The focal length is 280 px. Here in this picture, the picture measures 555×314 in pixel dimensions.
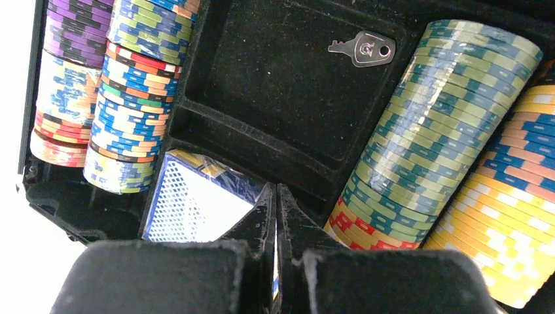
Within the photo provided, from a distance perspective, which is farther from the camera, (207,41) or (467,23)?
(207,41)

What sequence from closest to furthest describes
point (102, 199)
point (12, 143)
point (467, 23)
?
point (467, 23), point (102, 199), point (12, 143)

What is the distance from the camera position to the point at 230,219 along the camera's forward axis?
0.155 meters

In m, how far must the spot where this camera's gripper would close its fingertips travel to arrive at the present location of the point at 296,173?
0.014

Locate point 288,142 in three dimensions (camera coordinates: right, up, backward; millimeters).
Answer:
(5, 8, -150)

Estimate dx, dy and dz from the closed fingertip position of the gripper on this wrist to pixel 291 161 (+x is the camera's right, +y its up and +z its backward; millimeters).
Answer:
(8, 14, -5)

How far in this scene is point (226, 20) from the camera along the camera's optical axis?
15.6 centimetres

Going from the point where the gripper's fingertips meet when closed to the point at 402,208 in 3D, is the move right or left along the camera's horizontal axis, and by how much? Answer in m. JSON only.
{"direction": "right", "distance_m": 0.049}

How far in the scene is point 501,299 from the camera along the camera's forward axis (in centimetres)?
10.3

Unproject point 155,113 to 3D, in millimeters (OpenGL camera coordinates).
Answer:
(-67, 24, -151)

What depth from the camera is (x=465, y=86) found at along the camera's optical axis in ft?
0.311

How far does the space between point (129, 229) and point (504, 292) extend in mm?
203

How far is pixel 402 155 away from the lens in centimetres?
10.7

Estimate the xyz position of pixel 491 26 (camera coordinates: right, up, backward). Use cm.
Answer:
(7.1, 4.4, -9.4)

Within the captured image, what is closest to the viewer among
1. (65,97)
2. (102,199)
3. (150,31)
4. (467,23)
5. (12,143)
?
(467,23)

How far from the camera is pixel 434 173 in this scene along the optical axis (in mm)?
103

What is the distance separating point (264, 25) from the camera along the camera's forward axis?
0.150m

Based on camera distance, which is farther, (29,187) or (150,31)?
(29,187)

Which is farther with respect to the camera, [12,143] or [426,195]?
[12,143]

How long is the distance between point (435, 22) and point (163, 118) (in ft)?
0.448

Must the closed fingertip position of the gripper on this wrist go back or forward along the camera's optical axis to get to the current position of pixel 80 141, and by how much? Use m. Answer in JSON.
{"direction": "forward", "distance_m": 0.021}

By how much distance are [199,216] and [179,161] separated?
1.31 inches

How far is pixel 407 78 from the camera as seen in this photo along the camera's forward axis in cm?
11.0

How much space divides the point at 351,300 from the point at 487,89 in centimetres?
9.7

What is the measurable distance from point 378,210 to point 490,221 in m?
0.039

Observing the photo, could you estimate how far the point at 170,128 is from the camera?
161 millimetres

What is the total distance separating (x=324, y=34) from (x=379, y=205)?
0.089 meters
